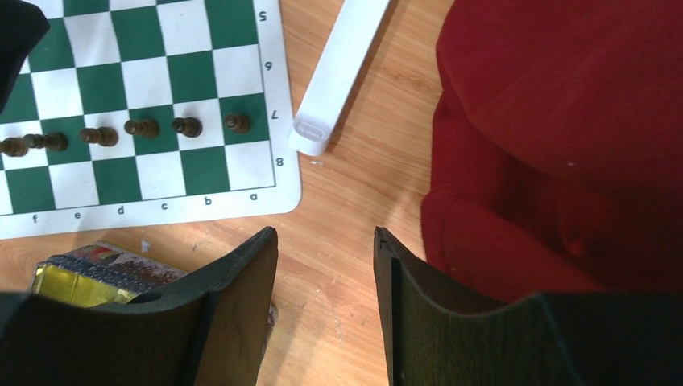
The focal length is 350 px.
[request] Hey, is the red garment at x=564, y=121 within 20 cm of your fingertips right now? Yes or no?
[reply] yes
